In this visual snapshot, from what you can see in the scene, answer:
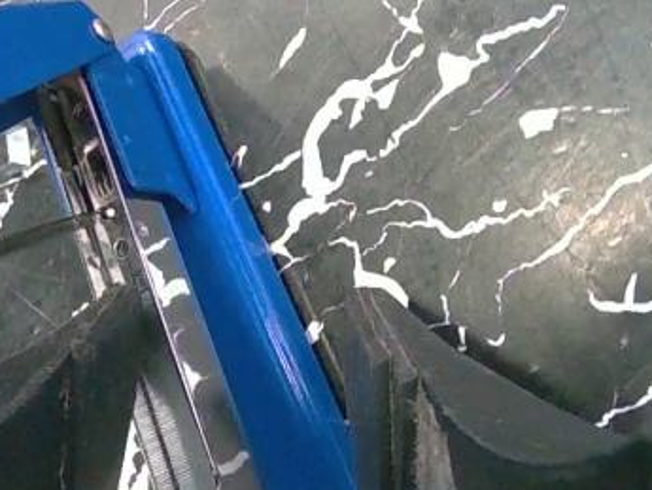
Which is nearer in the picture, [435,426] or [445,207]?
[435,426]

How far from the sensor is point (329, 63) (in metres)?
0.170

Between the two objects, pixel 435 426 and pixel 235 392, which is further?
pixel 235 392

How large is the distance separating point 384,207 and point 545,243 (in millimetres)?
34

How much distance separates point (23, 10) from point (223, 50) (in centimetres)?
5.2

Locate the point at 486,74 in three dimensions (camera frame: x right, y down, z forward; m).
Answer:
(0.033, -0.036, 0.156)

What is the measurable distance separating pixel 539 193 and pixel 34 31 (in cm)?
10.6

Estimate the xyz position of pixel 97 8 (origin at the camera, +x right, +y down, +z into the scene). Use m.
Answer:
(-0.063, -0.065, 0.199)

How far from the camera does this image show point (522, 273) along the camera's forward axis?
15.0cm

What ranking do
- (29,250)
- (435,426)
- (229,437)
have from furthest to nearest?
(29,250), (229,437), (435,426)

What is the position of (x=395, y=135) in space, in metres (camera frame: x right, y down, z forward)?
(0.015, -0.024, 0.163)

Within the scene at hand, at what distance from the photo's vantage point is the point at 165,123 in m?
0.170

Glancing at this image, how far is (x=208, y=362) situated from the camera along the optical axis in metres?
0.150

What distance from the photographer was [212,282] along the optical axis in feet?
0.538

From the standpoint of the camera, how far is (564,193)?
14.8cm

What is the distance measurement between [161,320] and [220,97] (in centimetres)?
6.0

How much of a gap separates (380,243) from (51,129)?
0.076 metres

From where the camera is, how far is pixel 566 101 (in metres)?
0.150

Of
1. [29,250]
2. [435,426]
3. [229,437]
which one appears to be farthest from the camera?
[29,250]

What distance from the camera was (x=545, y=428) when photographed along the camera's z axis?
0.256ft

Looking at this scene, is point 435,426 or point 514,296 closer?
point 435,426

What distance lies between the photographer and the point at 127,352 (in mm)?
132

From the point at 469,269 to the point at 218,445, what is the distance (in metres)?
0.061
